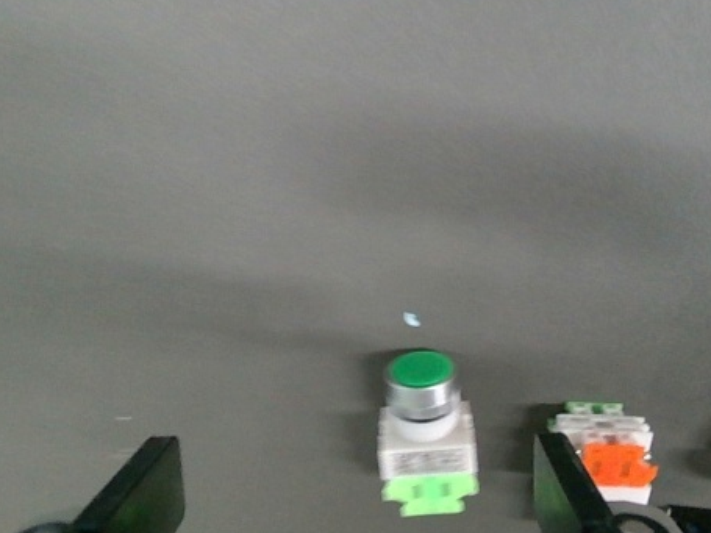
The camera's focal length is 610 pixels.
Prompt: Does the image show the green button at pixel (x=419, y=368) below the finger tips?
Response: No

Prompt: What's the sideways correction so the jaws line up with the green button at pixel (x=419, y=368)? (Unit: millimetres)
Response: Right: 18 mm

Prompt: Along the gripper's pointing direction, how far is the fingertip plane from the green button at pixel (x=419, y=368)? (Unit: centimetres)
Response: 7.5 cm

